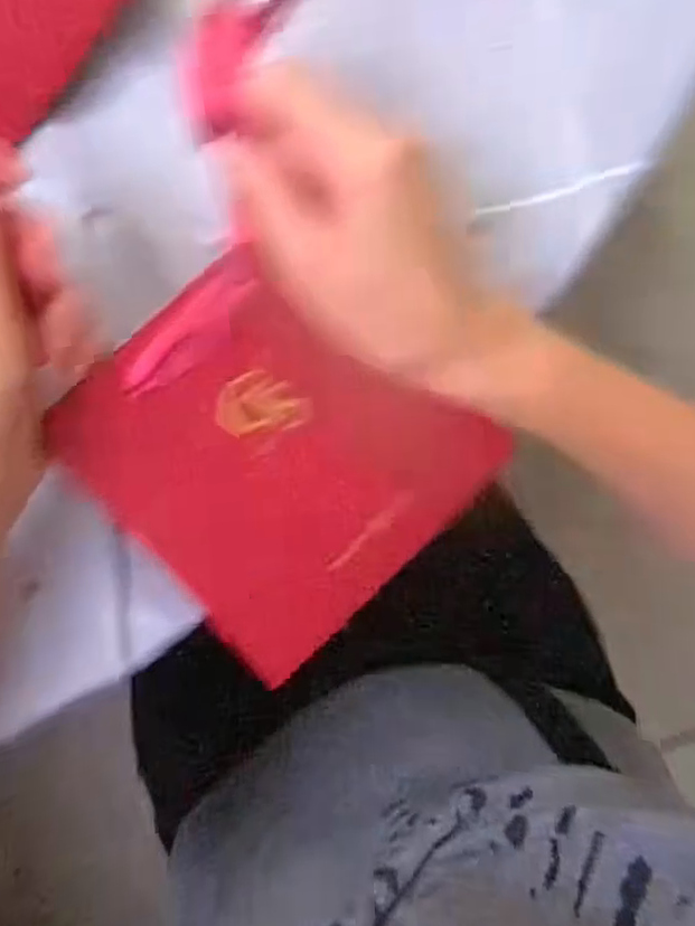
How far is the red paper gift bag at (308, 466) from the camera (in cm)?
28.7
